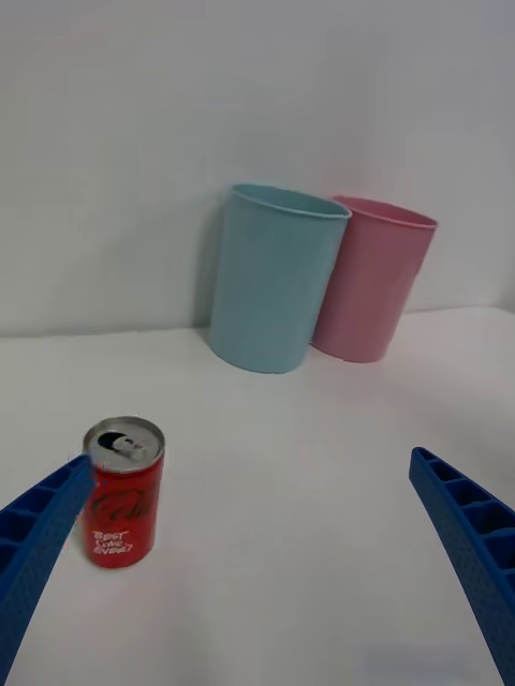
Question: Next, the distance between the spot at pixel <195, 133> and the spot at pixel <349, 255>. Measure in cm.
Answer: 26.1 cm

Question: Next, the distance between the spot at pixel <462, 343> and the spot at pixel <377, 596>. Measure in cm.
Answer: 63.2 cm

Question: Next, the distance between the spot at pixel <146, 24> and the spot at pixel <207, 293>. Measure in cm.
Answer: 33.6 cm

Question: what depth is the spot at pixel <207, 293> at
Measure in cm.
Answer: 65.1 cm

